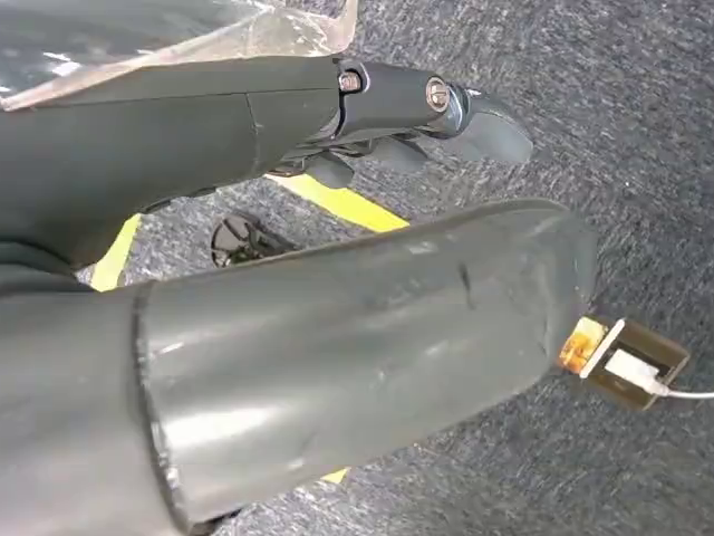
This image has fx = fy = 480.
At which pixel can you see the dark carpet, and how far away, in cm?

(708, 168), 55.0 cm

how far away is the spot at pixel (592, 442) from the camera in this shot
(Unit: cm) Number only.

69.5

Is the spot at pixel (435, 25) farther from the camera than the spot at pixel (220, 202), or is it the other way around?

spot at pixel (220, 202)

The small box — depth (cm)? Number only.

64.0

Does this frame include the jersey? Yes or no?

No

